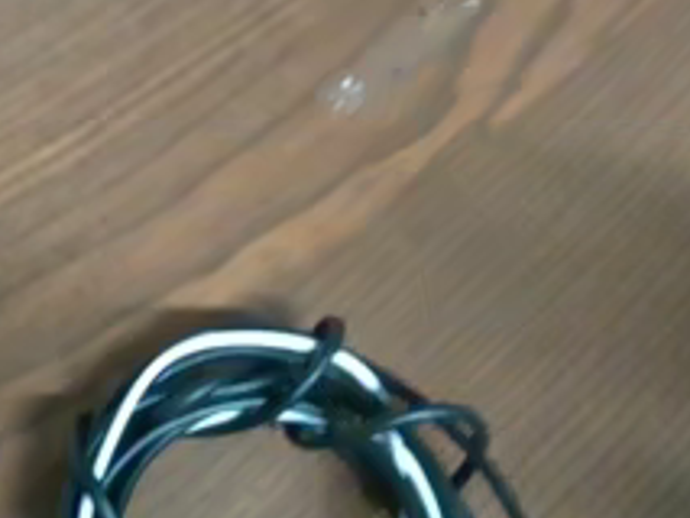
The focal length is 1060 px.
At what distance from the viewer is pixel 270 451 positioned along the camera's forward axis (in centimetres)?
31.5

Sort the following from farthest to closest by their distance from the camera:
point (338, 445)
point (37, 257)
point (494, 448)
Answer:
1. point (494, 448)
2. point (37, 257)
3. point (338, 445)

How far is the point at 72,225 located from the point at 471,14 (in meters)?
0.180

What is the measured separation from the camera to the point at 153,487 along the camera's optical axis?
299 millimetres

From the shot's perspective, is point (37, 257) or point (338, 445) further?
point (37, 257)

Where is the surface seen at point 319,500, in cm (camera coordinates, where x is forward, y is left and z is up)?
(31.4, 0.9, -7.1)

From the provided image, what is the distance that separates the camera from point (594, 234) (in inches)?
15.36

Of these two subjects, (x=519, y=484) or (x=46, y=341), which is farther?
(x=519, y=484)

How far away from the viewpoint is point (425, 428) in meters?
0.335

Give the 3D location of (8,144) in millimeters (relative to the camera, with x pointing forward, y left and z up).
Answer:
(332, 110, 38)

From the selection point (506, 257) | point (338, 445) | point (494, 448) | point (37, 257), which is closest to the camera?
point (338, 445)

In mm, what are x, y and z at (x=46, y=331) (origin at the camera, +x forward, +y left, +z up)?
(308, 90, -22)

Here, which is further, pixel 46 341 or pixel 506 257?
pixel 506 257

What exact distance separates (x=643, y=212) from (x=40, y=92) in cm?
21.5

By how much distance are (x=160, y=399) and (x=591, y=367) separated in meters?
0.153

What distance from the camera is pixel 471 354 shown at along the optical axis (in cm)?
35.3

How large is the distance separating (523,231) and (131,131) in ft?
0.454

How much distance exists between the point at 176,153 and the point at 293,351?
0.094 meters

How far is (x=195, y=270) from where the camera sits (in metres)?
0.334

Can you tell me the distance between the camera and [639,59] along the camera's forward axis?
43.5cm

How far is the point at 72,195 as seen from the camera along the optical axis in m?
0.331

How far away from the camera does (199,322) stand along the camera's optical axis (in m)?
0.327

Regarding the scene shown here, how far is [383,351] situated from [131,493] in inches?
3.71
